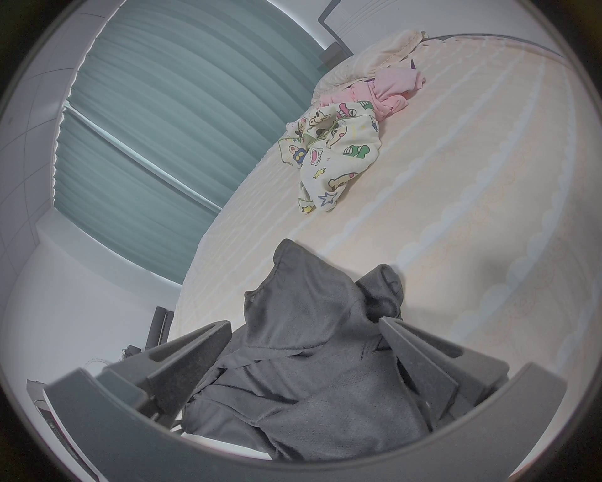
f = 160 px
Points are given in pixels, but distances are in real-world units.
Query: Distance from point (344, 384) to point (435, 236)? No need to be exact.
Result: 148 mm
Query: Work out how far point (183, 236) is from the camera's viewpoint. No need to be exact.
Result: 1734 mm
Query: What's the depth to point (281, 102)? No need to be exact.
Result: 1190 mm
